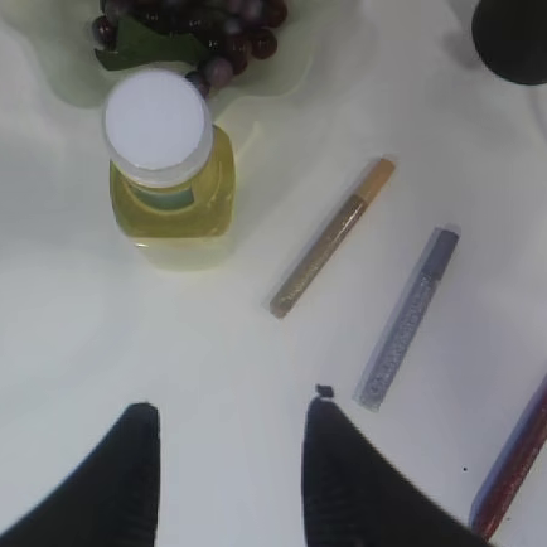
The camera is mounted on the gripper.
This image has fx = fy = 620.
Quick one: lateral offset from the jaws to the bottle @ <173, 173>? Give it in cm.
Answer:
2 cm left
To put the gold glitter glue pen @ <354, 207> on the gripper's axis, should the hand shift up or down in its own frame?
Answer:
Down
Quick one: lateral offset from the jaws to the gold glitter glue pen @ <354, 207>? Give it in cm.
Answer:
9 cm right
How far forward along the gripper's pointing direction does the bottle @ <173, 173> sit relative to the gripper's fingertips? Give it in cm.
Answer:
About 13 cm
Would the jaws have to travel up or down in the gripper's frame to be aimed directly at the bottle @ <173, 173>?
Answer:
Up
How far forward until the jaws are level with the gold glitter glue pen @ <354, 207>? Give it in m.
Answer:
About 0.31 m
